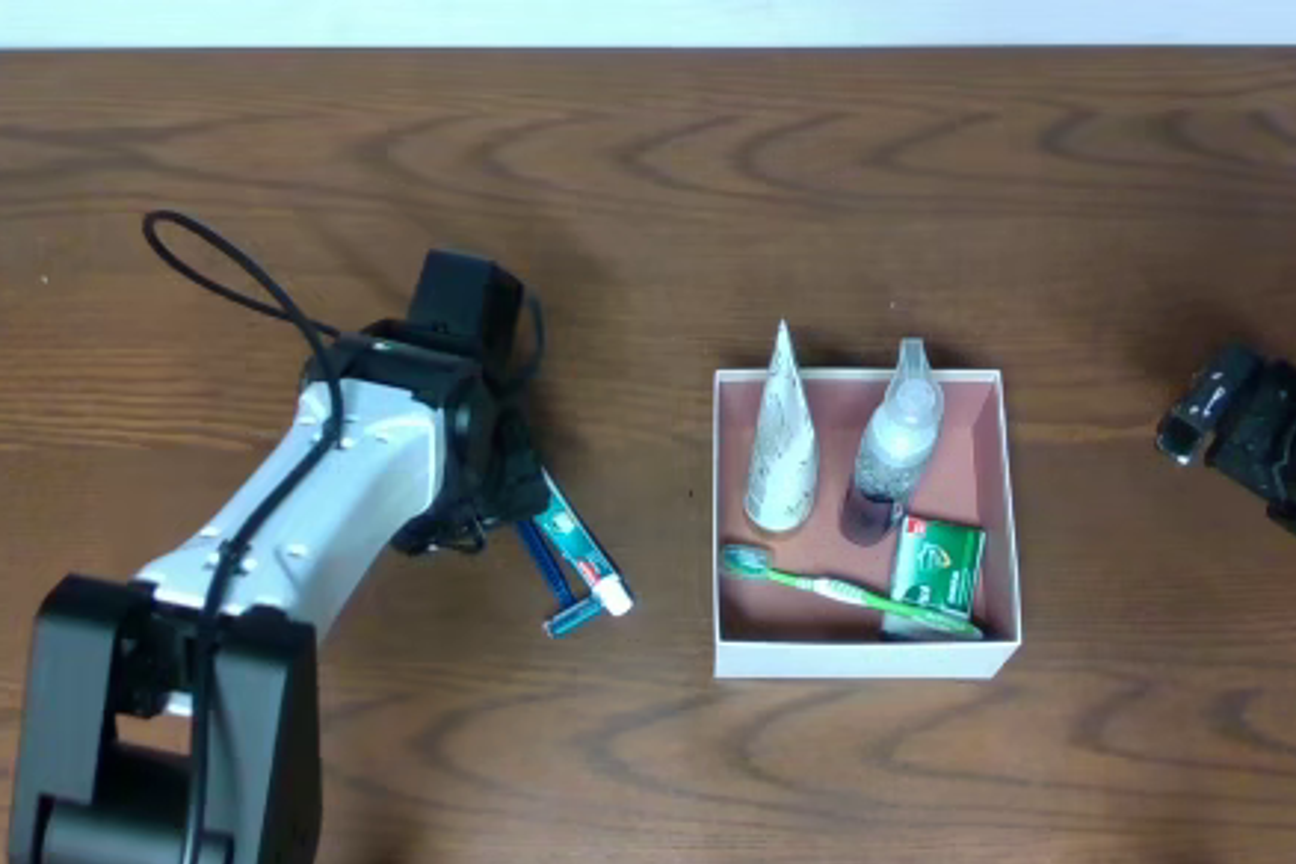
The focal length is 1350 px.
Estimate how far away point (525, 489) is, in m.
0.82
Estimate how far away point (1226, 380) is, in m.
0.71
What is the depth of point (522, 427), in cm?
83.1
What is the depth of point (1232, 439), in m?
0.69
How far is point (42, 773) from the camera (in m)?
0.47
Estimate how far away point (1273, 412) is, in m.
0.69
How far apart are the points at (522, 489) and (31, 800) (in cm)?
39.4
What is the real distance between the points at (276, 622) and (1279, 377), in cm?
51.0
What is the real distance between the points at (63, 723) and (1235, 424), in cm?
55.9
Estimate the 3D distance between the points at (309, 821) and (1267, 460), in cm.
49.9
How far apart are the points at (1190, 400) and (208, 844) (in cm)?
52.5
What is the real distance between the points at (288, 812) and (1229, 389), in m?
0.52
